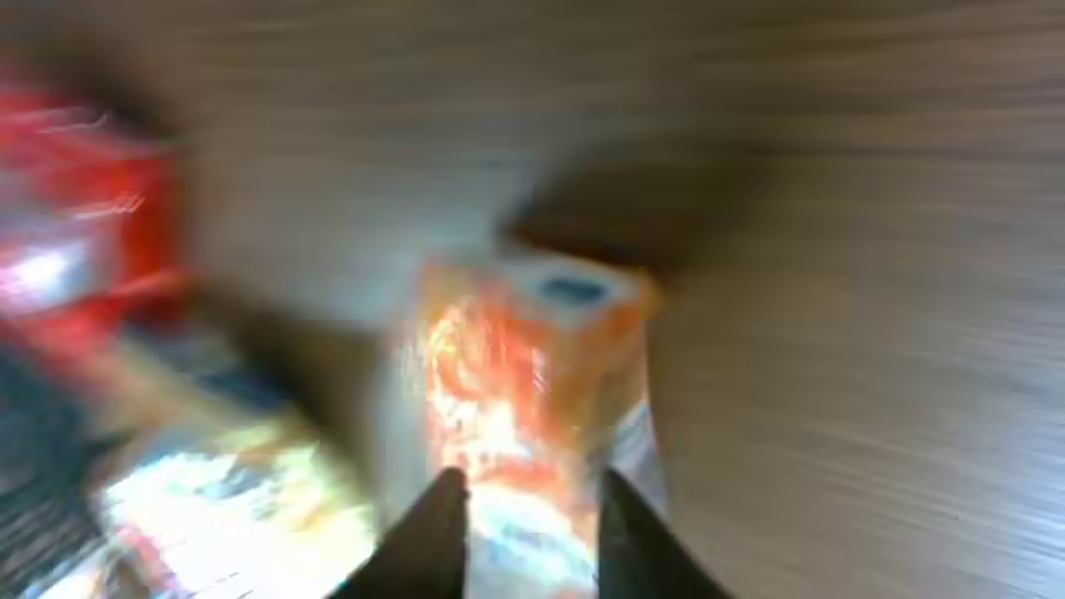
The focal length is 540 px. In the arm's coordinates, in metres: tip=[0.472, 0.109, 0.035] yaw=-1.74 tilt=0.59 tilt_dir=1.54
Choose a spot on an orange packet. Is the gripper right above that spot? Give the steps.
Orange packet: at (525, 366)
Spot straight below the gripper: (544, 473)
Error right in the picture ≈ -0.007 m
Error up in the picture ≈ 0.019 m
Picture right, in the arm's axes = (cos(yaw), sin(yaw)) = (cos(-1.74), sin(-1.74)) = (-0.168, -0.986)
Picture up, in the arm's axes = (-sin(yaw), cos(yaw)) = (0.986, -0.168)
Move = error right * picture right + error up * picture up = -0.007 * (-0.168, -0.986) + 0.019 * (0.986, -0.168) = (0.020, 0.004) m
Goal = tip + move = (0.472, 0.109) + (0.020, 0.004) = (0.492, 0.113) m
Length of the move = sqrt(0.020^2 + 0.004^2) = 0.02040 m
Lined up (within 0.02 m)? 0.02040 >= 0.02, so no
